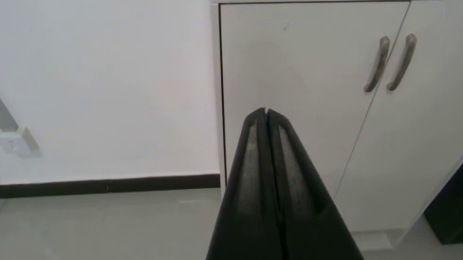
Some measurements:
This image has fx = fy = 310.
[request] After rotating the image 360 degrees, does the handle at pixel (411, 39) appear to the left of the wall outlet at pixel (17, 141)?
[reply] no
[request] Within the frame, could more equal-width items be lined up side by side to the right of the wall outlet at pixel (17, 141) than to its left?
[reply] yes
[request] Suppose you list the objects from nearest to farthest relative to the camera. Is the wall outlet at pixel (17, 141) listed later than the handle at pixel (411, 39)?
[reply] yes
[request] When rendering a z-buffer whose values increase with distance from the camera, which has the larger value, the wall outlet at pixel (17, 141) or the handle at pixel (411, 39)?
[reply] the wall outlet
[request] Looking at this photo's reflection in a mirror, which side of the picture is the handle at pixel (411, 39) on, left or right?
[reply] left
